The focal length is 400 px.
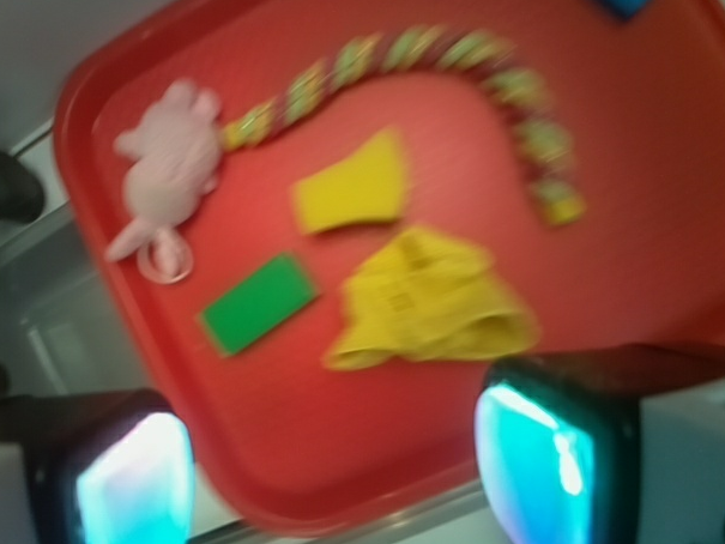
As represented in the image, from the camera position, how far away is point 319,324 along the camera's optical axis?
0.216 meters

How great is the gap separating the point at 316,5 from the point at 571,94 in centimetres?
14.7

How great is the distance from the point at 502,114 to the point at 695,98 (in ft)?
0.368

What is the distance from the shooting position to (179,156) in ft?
0.618

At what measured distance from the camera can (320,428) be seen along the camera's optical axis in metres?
0.219

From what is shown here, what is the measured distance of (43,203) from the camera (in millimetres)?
227

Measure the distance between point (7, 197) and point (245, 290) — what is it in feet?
0.494

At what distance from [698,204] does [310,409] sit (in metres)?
0.241

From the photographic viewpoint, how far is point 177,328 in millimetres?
220

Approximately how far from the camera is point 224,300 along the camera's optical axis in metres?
0.204

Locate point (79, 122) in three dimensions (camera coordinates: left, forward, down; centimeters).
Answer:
(16.4, 21.2, -8.7)

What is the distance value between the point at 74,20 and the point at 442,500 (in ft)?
1.078

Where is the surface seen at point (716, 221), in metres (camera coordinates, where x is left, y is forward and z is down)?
(-0.195, 0.209, -0.028)

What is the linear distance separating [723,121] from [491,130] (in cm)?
13.5

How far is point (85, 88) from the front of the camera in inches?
8.15

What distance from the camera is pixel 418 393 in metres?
0.216

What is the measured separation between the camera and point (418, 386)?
8.50 inches

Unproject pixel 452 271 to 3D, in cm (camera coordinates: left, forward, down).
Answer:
(-4.1, 18.1, 0.0)
